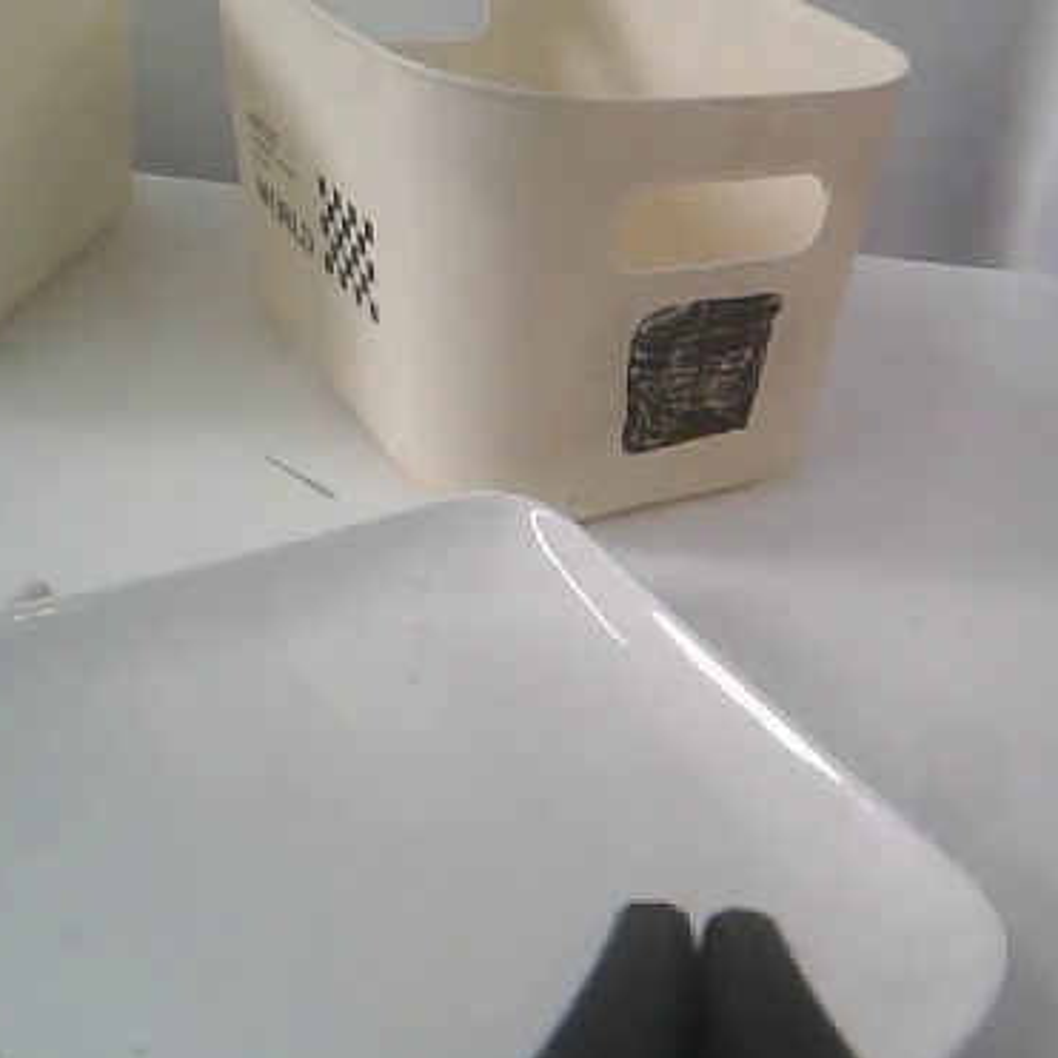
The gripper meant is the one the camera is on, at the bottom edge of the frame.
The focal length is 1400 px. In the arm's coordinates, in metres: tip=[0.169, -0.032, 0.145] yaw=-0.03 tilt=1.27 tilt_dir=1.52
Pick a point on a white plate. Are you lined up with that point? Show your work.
White plate: pixel (218, 854)
Where the gripper would land if it went straight down: below the image
Gap right in the image ≈ -0.104 m
Gap up in the image ≈ 0.165 m
Image right, in the arm's axes = (cos(yaw), sin(yaw)) = (cos(-0.03), sin(-0.03)) = (1.000, -0.030)
Image up, in the arm's axes = (-sin(yaw), cos(yaw)) = (0.030, 1.000)
Move = gap right * image right + gap up * image up = -0.104 * (1.000, -0.030) + 0.165 * (0.030, 1.000) = (-0.099, 0.168) m
Target = tip + move = (0.169, -0.032) + (-0.099, 0.168) = (0.070, 0.136) m
Distance to move = sqrt((-0.099)^2 + 0.168^2) = 0.195 m
Lined up (within 0.02 m)? 0.195 >= 0.02, so no
